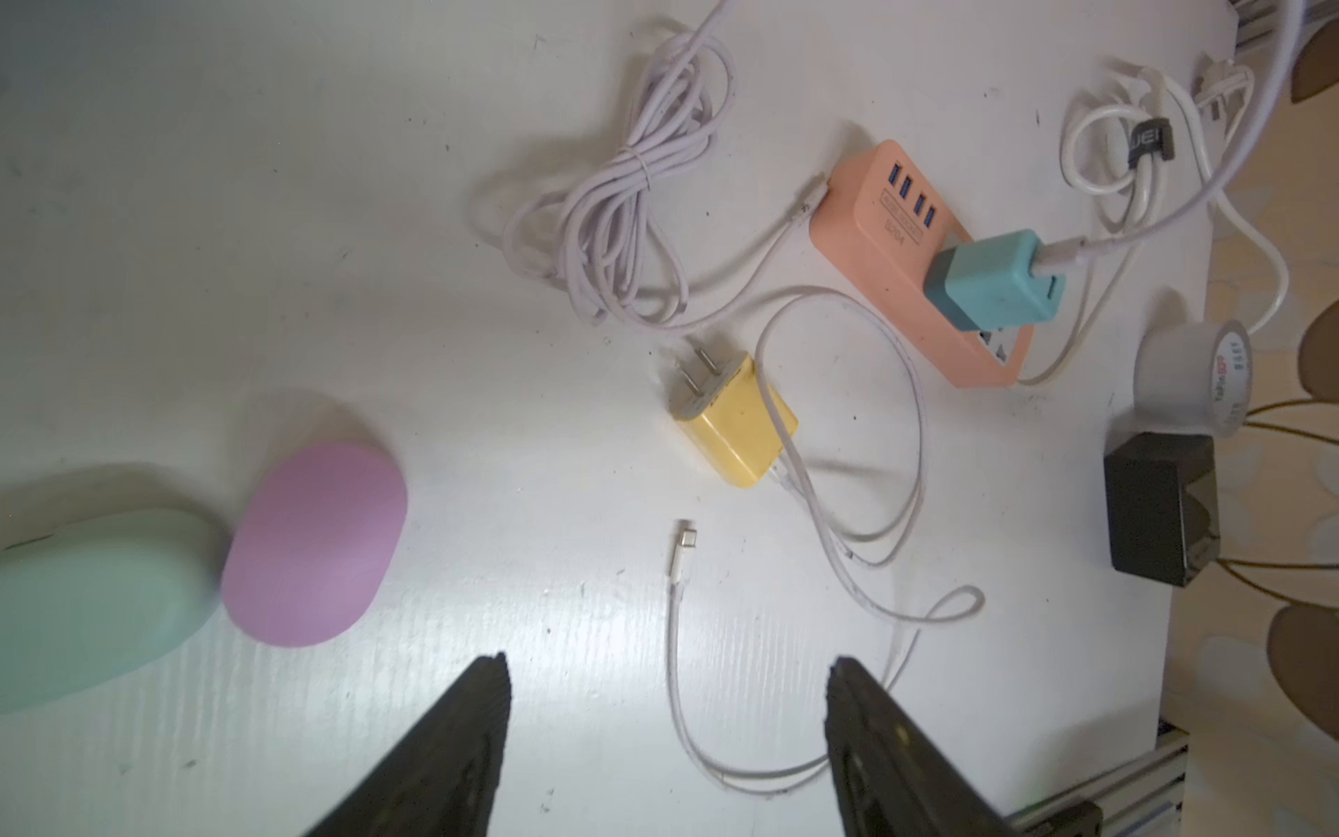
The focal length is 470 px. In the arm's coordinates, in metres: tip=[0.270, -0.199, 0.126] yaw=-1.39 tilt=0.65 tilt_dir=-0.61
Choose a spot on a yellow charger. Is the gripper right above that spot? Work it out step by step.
Yellow charger: pixel (736, 423)
Spot straight below the gripper: (539, 542)
Gap right in the picture ≈ 0.078 m
Gap up in the picture ≈ 0.046 m
Picture right, in the arm's axes = (cos(yaw), sin(yaw)) = (cos(-1.39), sin(-1.39)) = (0.180, -0.984)
Picture up, in the arm's axes = (-sin(yaw), cos(yaw)) = (0.984, 0.180)
Move = gap right · picture right + gap up · picture up = 0.078 · (0.180, -0.984) + 0.046 · (0.984, 0.180) = (0.059, -0.068) m
New position = tip + move = (0.270, -0.199) + (0.059, -0.068) = (0.329, -0.267) m
Length of the move = √(0.059² + (-0.068)²) = 0.090 m
Lined up (within 0.02 m)? 0.090 ≥ 0.02, so no
